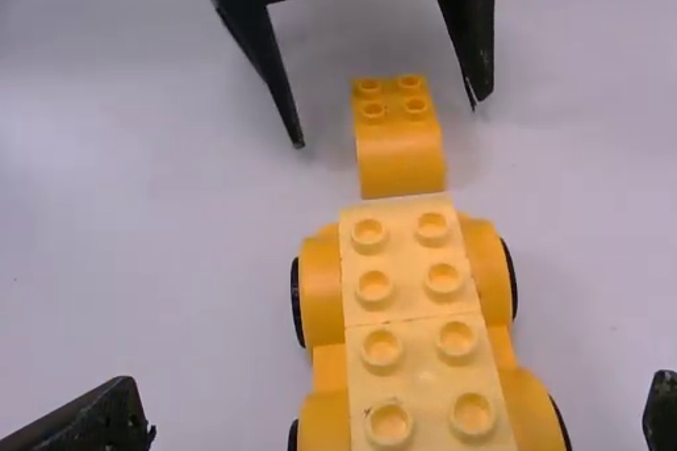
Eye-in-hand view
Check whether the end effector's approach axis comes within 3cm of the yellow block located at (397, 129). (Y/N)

Y.

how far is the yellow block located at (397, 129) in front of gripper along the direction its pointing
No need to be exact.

Roughly 12cm.

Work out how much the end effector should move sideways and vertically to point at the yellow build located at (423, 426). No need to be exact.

Right by 1cm; down by 1cm.

